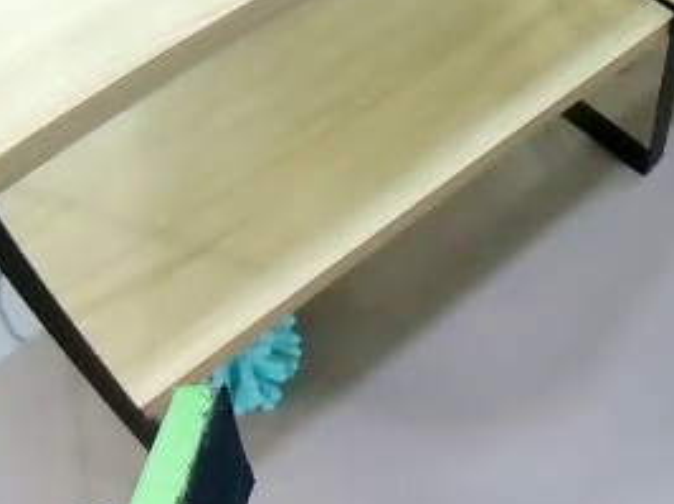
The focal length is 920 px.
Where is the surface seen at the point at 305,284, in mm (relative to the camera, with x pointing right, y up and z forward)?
(-16, -17, 467)

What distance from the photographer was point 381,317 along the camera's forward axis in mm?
632

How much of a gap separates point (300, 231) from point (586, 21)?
0.738ft

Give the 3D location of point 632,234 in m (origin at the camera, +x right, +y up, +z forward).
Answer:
(0.212, 0.011, 0.640)

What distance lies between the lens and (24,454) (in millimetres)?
610

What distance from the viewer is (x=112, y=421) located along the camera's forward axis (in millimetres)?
617

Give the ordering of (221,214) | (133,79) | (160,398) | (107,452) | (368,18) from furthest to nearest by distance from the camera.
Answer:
(107,452) → (368,18) → (221,214) → (160,398) → (133,79)

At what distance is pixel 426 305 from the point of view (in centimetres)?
63.2

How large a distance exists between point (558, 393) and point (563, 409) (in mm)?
11

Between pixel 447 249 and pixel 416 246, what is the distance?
2.2 cm

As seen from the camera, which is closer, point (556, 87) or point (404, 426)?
point (556, 87)

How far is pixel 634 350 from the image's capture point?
590 millimetres

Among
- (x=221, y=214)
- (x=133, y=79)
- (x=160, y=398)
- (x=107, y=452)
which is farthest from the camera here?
(x=107, y=452)

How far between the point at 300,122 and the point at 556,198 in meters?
0.235

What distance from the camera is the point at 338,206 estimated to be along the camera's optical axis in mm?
488

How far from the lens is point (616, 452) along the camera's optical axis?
55.4cm

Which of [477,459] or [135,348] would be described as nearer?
[135,348]

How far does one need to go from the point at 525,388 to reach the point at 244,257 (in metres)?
0.220

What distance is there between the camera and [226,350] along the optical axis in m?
0.455

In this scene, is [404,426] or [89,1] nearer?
[89,1]

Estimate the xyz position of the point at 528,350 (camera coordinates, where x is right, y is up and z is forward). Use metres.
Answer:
(0.126, -0.067, 0.602)

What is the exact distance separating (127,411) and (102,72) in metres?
0.186

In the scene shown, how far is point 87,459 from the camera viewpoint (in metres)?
0.603
